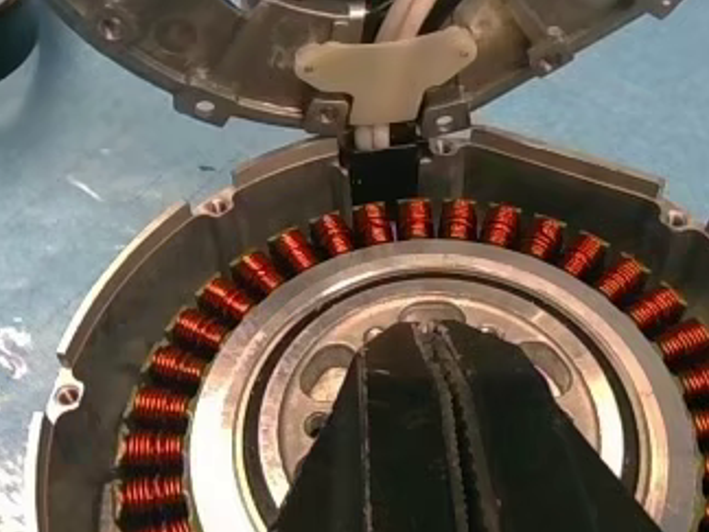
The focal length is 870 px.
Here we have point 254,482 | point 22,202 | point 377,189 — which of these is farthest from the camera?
point 22,202

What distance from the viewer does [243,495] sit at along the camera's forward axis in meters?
0.10

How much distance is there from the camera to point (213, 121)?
12.2cm

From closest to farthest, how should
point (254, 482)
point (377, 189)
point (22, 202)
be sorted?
1. point (254, 482)
2. point (377, 189)
3. point (22, 202)

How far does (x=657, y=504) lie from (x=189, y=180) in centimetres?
10.4

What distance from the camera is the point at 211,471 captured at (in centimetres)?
10.7

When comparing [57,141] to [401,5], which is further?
[57,141]

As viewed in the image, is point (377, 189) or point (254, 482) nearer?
point (254, 482)

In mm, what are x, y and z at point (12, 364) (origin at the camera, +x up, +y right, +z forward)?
(-17, -59, 146)

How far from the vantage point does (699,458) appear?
108mm

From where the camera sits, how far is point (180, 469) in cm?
10.9

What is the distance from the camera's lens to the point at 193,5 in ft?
0.36

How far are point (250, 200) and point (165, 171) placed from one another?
0.163 feet

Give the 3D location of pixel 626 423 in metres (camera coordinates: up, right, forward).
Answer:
(-0.020, 0.034, 0.110)

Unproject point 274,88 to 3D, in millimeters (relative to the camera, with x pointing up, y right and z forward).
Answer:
(25, -11, 123)

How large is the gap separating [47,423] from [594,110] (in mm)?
127

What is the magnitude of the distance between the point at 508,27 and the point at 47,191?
98mm

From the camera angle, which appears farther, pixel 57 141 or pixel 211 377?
pixel 57 141

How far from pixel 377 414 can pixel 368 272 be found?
0.147 ft

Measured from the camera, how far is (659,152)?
172mm

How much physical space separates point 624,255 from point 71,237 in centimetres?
9.9

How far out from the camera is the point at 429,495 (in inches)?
2.72

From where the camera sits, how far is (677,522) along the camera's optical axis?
0.10 metres
